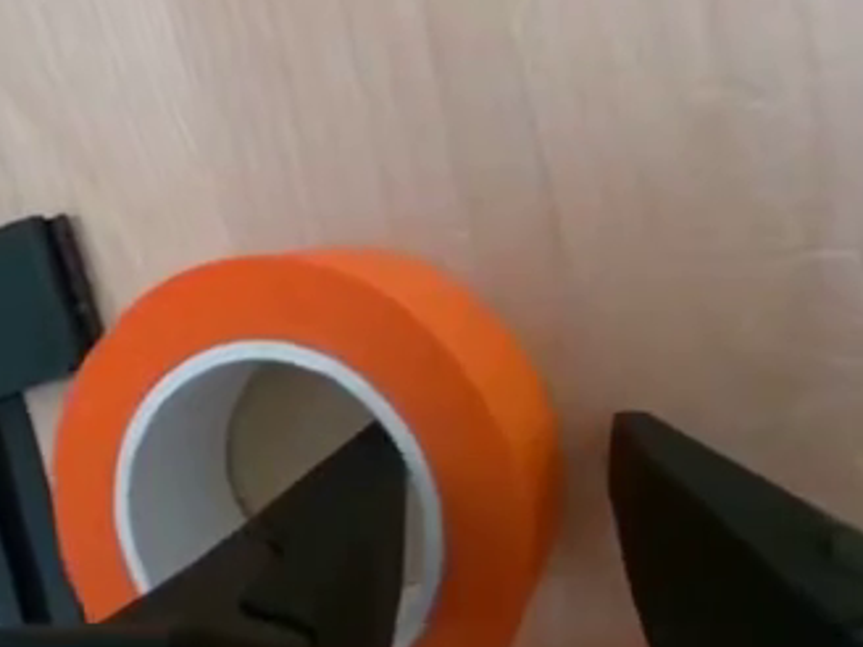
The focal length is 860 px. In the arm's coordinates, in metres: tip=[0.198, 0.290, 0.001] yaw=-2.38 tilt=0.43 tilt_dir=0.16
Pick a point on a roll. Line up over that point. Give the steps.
Roll: pixel (353, 314)
Going straight down, the gripper lands at: (507, 448)
Error right in the picture ≈ -0.012 m
Error up in the picture ≈ 0.020 m
Picture right, in the arm's axes = (cos(yaw), sin(yaw)) = (cos(-2.38), sin(-2.38)) = (-0.724, -0.690)
Picture up, in the arm's axes = (-sin(yaw), cos(yaw)) = (0.690, -0.724)
Move = error right × picture right + error up × picture up = -0.012 × (-0.724, -0.690) + 0.020 × (0.690, -0.724) = (0.022, -0.006) m
Target = tip + move = (0.198, 0.290) + (0.022, -0.006) = (0.220, 0.284) m
Length of the move = √(0.022² + (-0.006)²) = 0.023 m
Lined up before moving (within 0.02 m)? 0.023 ≥ 0.02, so no
